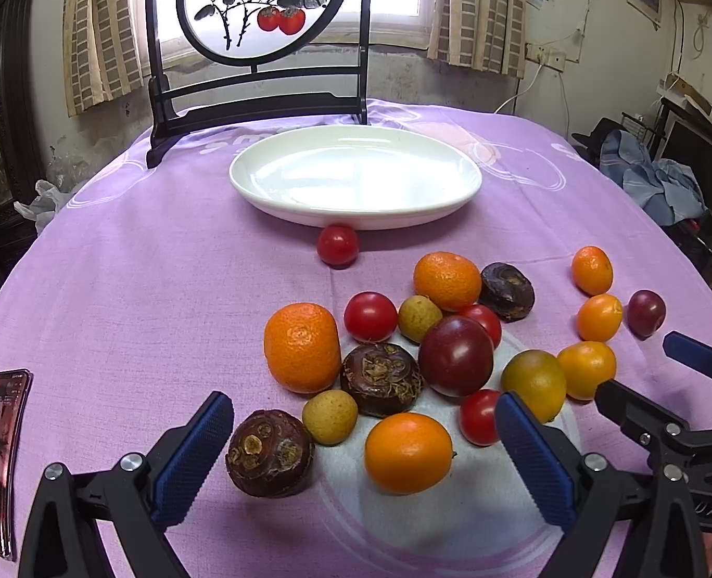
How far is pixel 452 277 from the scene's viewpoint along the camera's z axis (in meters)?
0.190

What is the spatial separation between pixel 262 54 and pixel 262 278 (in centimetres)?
39.4

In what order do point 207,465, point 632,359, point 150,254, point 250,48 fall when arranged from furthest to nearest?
point 250,48
point 150,254
point 632,359
point 207,465

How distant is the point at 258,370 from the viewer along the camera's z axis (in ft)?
0.572

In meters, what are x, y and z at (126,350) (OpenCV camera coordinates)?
(-0.157, 0.040, 0.175)

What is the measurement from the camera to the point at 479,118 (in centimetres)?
53.8

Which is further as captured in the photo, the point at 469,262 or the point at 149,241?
the point at 149,241

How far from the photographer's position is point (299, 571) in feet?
0.320

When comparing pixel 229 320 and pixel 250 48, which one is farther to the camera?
pixel 250 48

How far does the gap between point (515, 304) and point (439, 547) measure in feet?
0.499

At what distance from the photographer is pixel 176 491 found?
0.061m

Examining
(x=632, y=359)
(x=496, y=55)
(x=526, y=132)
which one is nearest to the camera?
(x=632, y=359)

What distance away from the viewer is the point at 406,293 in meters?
0.220

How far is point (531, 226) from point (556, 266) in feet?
0.205

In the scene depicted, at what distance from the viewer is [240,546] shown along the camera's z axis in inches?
4.07

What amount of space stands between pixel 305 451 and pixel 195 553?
81 mm

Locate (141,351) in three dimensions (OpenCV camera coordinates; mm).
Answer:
(-143, 39, 176)

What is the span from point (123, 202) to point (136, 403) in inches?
11.48

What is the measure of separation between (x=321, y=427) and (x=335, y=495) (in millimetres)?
35

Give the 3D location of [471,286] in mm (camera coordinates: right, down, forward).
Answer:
(72, -2, 190)

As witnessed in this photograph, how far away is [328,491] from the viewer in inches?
5.00

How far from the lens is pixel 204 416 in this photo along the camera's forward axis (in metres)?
0.089
